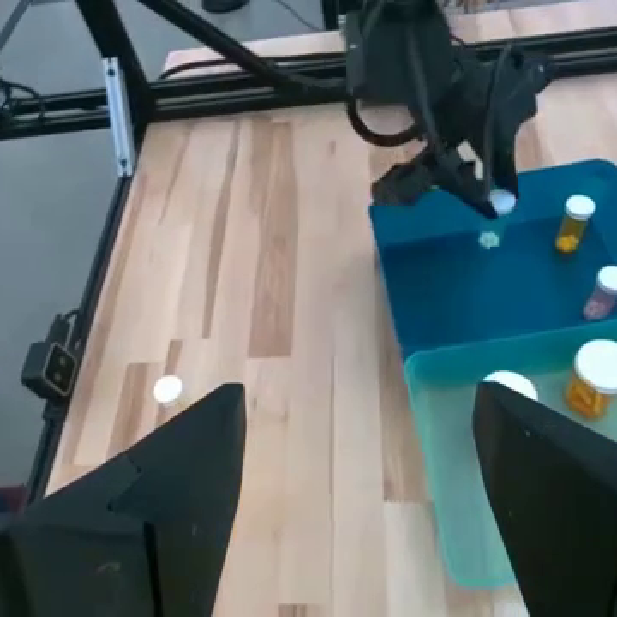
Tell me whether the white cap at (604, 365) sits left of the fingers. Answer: Nope
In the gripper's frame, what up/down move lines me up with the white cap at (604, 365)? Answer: It's 13.9 centimeters down in the gripper's frame.
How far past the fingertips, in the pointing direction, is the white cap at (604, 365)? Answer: 30.4 centimeters or so.
